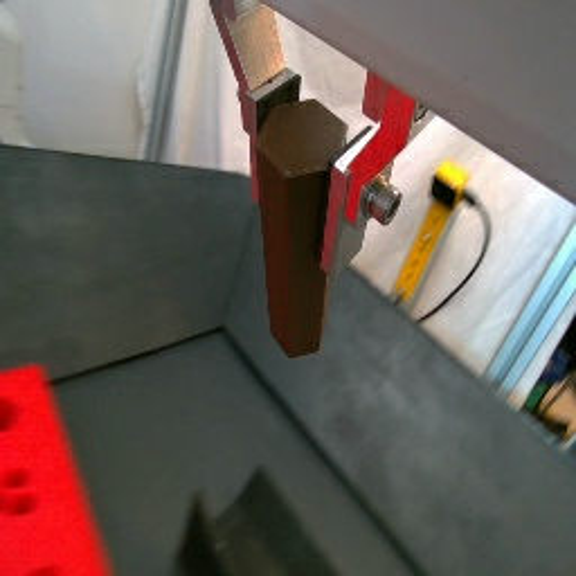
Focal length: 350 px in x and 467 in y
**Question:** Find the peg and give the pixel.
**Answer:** (293, 237)

